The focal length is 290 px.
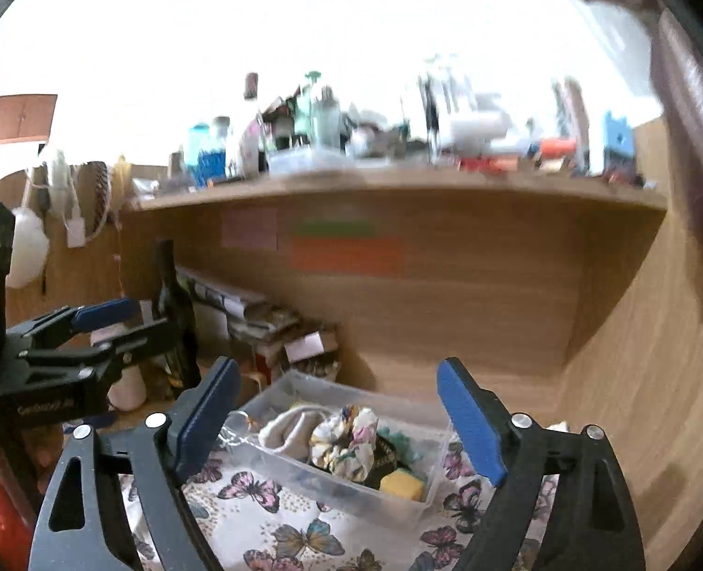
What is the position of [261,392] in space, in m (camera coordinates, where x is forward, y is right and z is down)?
(0.385, -0.130, 0.156)

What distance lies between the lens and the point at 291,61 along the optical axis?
445 millimetres

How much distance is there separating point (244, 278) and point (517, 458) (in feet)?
1.910

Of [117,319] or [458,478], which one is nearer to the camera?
[117,319]

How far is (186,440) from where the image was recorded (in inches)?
2.44

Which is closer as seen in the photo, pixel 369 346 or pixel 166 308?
pixel 166 308

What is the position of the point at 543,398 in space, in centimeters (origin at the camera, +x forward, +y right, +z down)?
(41.6, 35.8, 20.7)

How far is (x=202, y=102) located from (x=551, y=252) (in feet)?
2.624

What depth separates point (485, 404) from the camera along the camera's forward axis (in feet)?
0.258

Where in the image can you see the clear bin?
[392,505]

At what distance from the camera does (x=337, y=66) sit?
16.64 inches

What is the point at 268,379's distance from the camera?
1.547 ft

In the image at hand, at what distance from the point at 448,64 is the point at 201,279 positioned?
1.751 ft

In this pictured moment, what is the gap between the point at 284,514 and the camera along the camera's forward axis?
243 millimetres

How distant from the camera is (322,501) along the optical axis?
0.850 ft

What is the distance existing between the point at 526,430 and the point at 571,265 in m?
0.430

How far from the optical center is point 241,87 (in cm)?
49.1

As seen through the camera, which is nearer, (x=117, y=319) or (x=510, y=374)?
(x=117, y=319)
